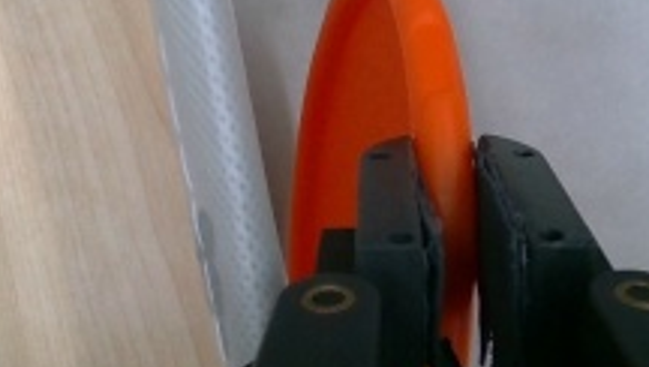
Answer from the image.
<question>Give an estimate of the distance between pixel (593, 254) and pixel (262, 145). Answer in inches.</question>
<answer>7.8 in</answer>
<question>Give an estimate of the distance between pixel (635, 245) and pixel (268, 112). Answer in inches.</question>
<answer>6.5 in</answer>
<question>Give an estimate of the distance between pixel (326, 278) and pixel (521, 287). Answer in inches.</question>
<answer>0.9 in</answer>
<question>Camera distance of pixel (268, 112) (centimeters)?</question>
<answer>26.4 cm</answer>
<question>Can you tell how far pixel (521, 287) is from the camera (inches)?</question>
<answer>3.1 in</answer>
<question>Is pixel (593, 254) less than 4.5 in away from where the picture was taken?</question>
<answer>yes</answer>
